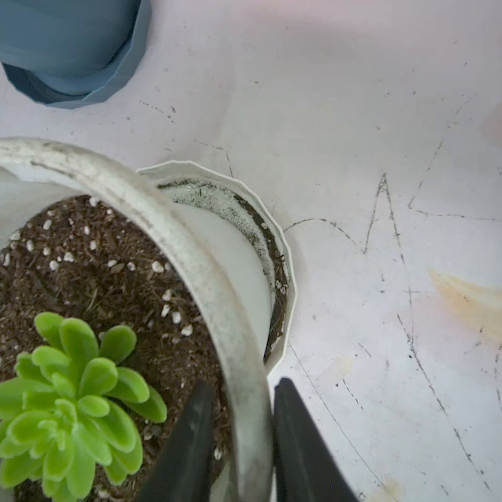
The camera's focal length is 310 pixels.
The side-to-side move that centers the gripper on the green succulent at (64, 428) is 6.1 cm to the left.
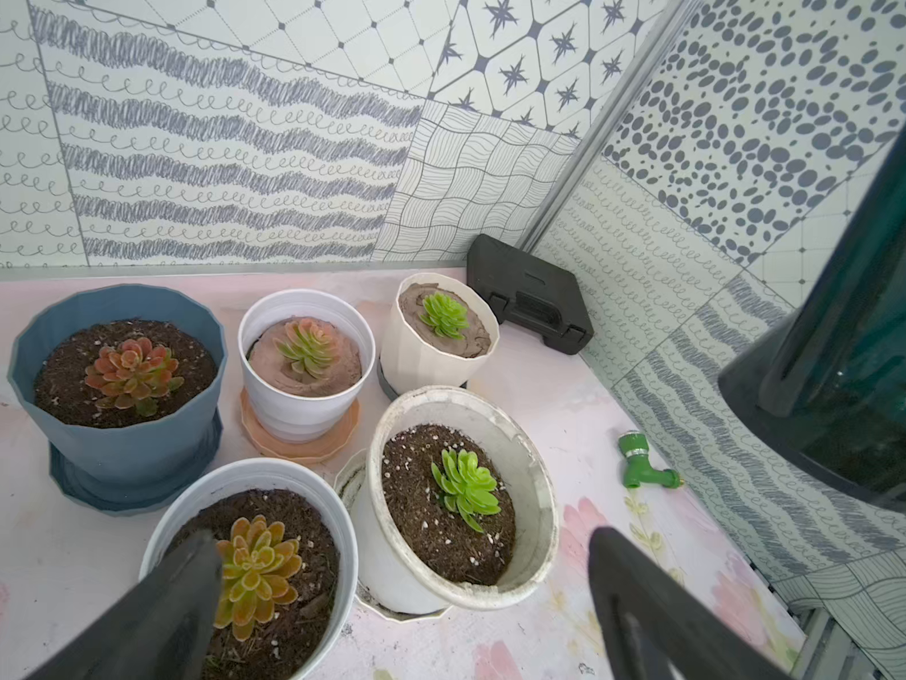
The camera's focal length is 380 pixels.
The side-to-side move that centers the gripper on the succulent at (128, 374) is 21.4 cm to the left.
